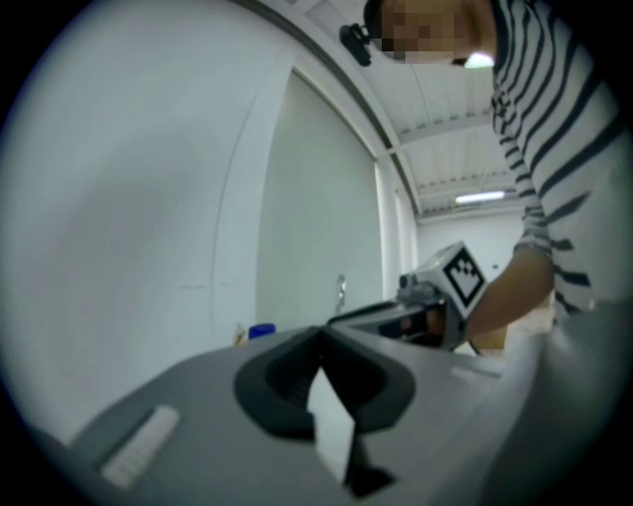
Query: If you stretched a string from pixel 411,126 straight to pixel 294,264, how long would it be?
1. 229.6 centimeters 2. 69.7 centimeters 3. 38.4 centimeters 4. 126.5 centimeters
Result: 1.
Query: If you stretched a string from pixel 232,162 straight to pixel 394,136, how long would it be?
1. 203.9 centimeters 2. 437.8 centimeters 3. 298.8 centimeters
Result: 1.
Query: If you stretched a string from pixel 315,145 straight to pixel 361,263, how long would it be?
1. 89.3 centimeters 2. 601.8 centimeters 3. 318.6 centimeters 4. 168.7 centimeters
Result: 1.
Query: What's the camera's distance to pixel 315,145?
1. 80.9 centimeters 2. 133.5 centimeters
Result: 1.
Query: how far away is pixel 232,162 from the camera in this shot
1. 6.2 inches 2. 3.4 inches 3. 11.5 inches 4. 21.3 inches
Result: 3.
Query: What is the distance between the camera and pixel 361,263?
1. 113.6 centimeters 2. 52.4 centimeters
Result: 1.
